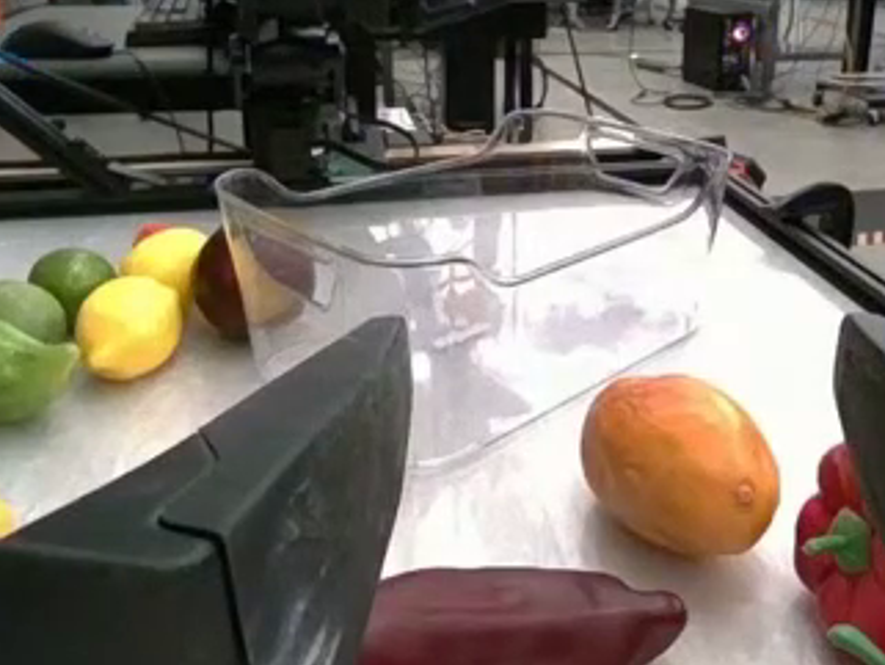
Q1. Suppose wrapping paper unrolled sideways across the frame reached the yellow lemon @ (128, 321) first and the fruit @ (679, 462) second. Which edge, left or right, did it start at?
A1. Left

Q2. If the camera image were accidentally flipped horizontally twice, which side of the gripper would the fruit @ (679, 462) be on, left or right?
A2. Right

Q3. If this image were projected onto a see-through screen, is the yellow lemon on the left or right for viewers behind the screen?
A3. Right

Q4. Taking the top-left corner as the origin, which would have the maximum y pixel coordinate, the yellow lemon or the fruit @ (679, 462)?
A4. The fruit

